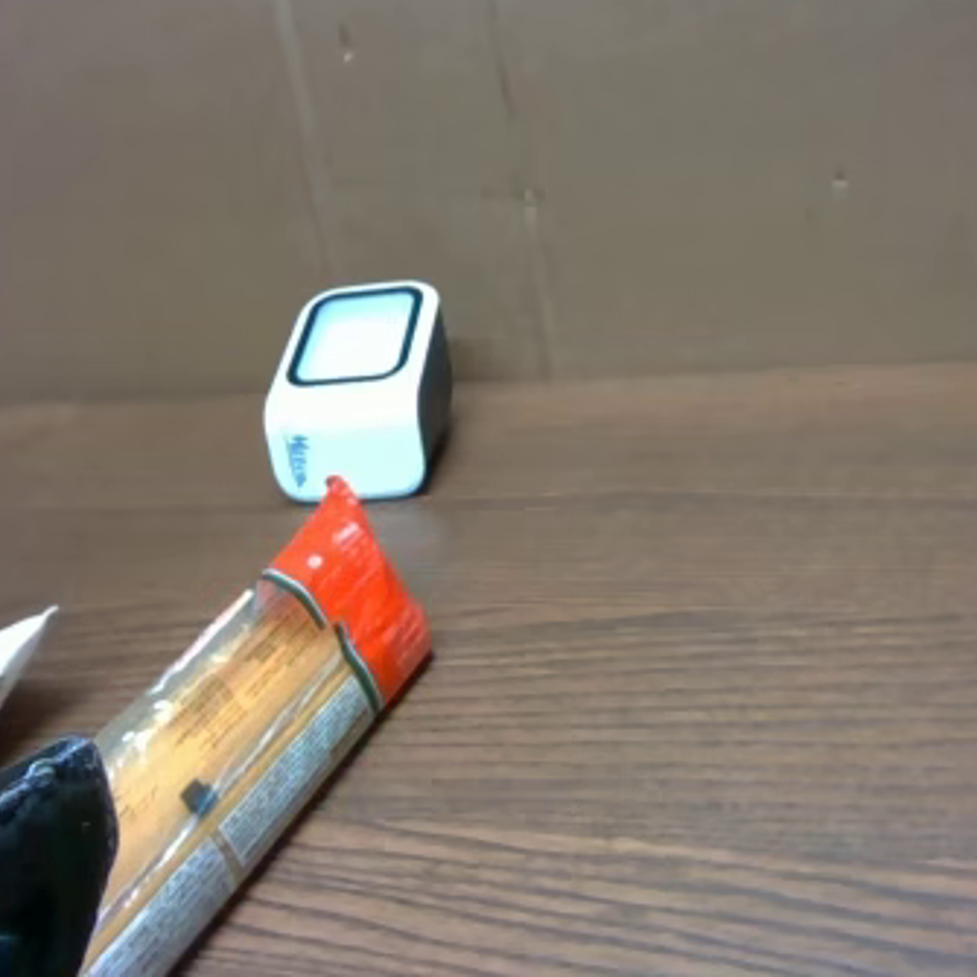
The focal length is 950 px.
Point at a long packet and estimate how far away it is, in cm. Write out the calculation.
Position in the image: (226, 745)
Opposite edges: (160, 680), (304, 802)
Size in the image = sqrt((304 - 160)^2 + (802 - 680)^2) = 189 px
Physical size ≈ 6.3 cm
Depth = focal length * physical size / size in the image = 950 * 6.3 / 189 = 31.7 cm
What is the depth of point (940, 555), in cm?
42.0
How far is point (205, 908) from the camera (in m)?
0.28
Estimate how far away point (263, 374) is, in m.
0.72
